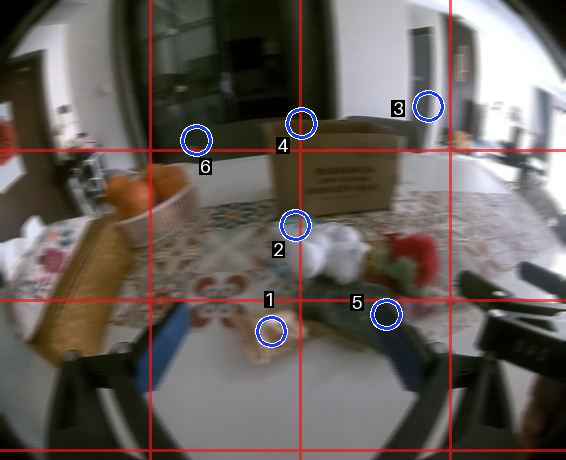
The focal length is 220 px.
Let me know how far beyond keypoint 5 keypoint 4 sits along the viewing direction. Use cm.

31.4

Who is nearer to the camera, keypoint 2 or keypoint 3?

keypoint 2

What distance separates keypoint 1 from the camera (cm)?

20.6

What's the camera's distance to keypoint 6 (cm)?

146.2

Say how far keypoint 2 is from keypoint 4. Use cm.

23.2

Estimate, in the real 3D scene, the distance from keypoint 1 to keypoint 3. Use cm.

331.1

